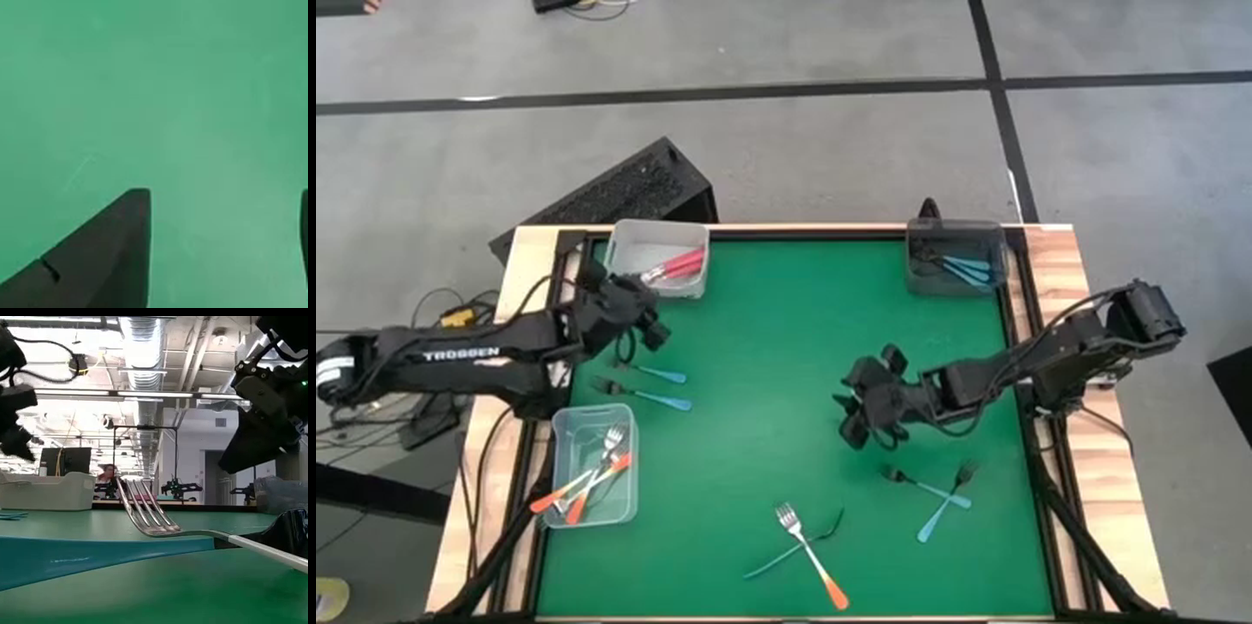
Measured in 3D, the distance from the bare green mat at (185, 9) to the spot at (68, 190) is 3.4in.
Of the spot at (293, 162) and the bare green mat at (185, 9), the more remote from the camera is the bare green mat at (185, 9).
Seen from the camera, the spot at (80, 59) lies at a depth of 8.6in.
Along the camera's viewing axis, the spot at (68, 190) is 7.7in out.
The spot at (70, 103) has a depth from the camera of 8.3in.
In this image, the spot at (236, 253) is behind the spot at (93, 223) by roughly 3.6in.
